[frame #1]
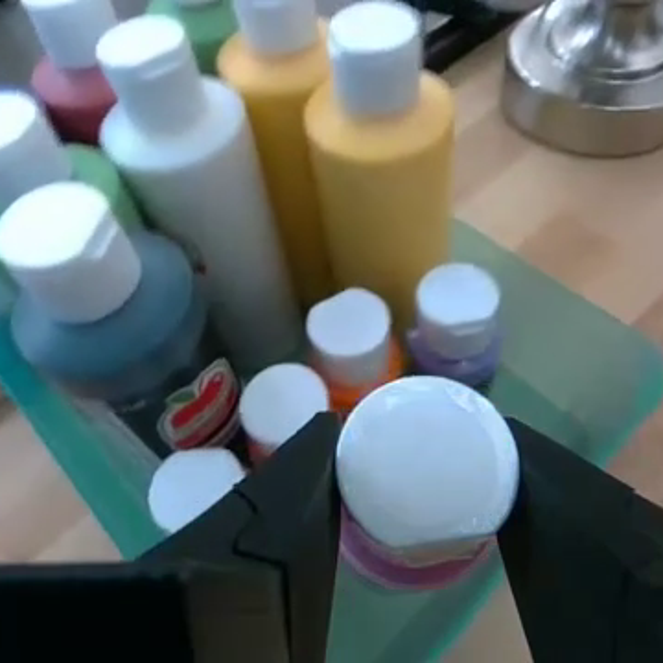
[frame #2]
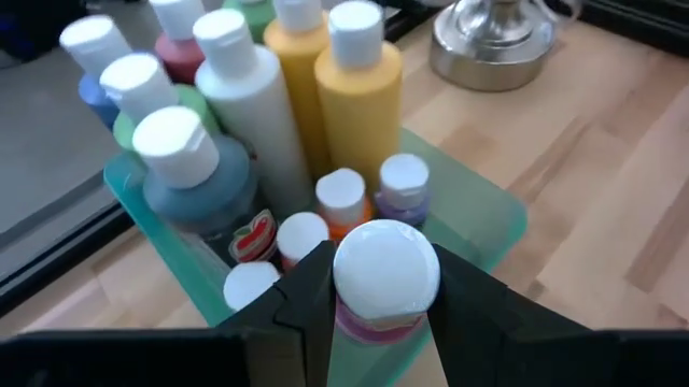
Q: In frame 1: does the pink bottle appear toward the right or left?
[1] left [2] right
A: 1
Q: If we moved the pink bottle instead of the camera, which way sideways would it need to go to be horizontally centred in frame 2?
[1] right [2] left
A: 1
